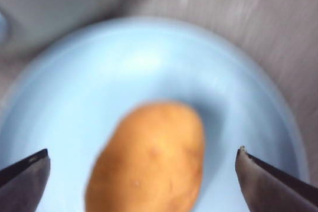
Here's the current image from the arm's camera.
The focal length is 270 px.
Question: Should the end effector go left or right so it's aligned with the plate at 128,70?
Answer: left

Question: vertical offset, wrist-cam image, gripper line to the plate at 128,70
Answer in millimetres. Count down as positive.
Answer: -25

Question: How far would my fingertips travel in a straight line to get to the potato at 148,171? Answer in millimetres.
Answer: 8

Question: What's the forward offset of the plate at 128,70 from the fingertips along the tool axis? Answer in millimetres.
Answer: 79

